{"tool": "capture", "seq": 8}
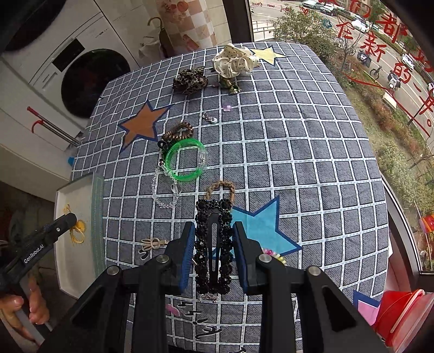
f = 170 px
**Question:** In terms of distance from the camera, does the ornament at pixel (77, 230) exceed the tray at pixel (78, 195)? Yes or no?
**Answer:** No.

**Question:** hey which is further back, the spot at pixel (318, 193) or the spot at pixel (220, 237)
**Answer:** spot at pixel (318, 193)

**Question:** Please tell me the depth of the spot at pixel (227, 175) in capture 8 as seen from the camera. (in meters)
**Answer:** 0.268

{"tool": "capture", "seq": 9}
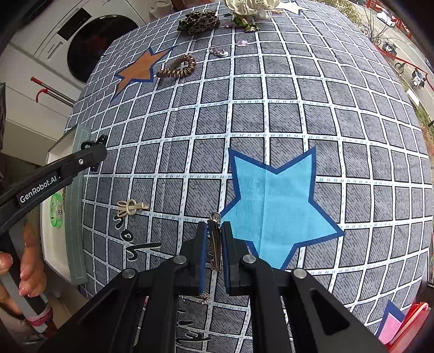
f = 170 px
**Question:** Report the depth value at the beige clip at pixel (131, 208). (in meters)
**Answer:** 0.185

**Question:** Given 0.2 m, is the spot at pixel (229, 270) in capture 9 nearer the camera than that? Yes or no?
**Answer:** Yes.

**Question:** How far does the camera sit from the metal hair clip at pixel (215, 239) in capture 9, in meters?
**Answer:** 0.124

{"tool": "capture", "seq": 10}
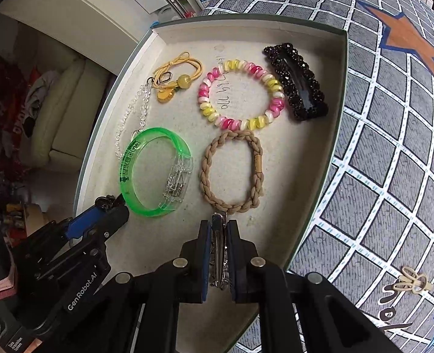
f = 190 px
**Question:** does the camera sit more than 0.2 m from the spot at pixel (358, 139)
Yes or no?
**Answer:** No.

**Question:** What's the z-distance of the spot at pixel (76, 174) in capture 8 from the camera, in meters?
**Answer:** 0.369

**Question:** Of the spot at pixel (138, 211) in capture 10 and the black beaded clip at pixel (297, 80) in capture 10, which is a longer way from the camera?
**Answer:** spot at pixel (138, 211) in capture 10

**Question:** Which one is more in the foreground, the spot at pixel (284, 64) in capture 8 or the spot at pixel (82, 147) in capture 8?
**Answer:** spot at pixel (284, 64) in capture 8

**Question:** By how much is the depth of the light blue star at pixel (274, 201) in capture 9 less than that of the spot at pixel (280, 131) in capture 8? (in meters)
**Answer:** 0.126

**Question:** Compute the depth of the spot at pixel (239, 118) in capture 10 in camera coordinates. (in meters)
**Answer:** 0.140

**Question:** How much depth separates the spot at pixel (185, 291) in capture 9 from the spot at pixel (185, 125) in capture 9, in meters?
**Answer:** 0.124

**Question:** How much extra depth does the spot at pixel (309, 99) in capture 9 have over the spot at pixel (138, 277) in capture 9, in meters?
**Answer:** 0.086

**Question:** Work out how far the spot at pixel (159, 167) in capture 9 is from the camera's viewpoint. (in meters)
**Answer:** 0.184

